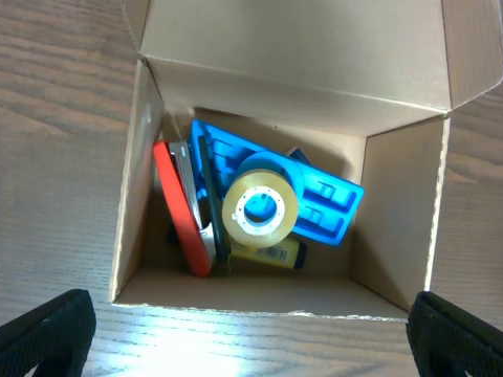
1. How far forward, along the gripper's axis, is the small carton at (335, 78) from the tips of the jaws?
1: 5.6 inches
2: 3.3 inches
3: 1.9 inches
1
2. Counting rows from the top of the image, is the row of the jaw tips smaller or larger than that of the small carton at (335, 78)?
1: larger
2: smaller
1
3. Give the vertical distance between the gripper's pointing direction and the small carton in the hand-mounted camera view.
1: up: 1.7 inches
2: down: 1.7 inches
1
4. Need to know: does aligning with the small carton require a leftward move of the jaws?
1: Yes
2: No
2
